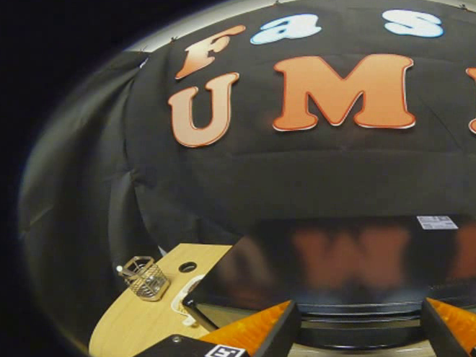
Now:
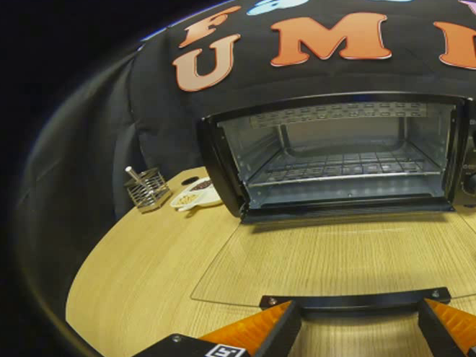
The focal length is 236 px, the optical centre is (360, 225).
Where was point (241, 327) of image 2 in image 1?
on the gripper
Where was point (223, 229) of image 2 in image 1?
out of view
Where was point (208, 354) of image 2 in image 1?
on the gripper
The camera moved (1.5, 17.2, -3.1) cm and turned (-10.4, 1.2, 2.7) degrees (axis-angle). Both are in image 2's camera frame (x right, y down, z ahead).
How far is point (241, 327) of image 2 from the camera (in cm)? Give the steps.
In image 1: it moves with the camera, so can't triangulate
Depth by eye ≈ 10.7 cm
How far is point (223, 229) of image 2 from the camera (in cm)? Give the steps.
In image 1: out of view, so can't triangulate
Depth by eye ≈ 32.4 cm
